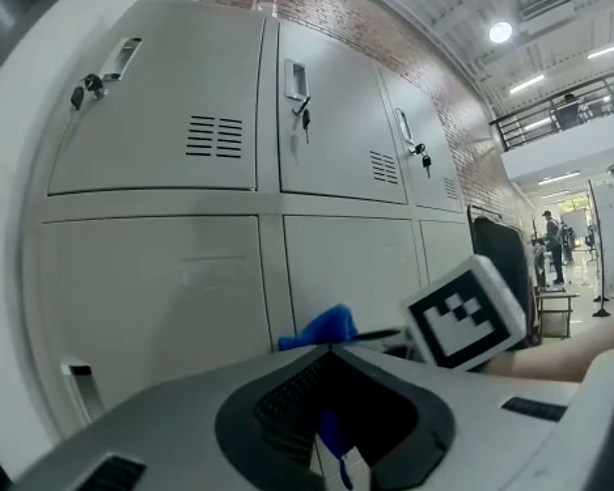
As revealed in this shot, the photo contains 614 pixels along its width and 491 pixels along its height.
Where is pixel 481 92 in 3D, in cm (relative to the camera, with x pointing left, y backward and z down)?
(-459.7, -330.1, -426.2)

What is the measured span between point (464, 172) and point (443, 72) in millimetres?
2161

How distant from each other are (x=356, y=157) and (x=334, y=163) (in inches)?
2.07

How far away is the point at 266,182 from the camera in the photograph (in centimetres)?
24.5

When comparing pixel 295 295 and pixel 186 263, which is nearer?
pixel 186 263

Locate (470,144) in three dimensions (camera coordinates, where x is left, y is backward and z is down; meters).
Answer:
(-2.012, -1.811, -1.286)

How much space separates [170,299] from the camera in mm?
184

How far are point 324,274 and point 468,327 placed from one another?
0.598 feet

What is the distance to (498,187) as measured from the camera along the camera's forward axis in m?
2.16

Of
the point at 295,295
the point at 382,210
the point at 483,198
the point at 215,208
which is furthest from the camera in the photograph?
the point at 483,198

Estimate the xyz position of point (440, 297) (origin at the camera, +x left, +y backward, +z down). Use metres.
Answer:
(-0.092, -0.116, 0.037)

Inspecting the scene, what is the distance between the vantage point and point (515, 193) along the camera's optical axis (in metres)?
3.06

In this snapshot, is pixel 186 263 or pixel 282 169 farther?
pixel 282 169

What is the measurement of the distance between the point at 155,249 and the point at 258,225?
116mm

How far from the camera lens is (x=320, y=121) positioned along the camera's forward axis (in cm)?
29.6

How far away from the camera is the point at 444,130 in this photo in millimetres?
1463

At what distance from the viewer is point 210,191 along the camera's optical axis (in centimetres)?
21.6

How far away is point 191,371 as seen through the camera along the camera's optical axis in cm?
18.0

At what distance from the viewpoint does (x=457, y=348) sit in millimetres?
99

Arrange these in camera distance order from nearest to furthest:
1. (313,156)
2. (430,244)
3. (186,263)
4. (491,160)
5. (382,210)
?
(186,263), (313,156), (382,210), (430,244), (491,160)

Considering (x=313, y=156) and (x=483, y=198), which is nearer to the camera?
(x=313, y=156)

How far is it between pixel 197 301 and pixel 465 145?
270.5 centimetres

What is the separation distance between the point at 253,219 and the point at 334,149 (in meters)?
0.18
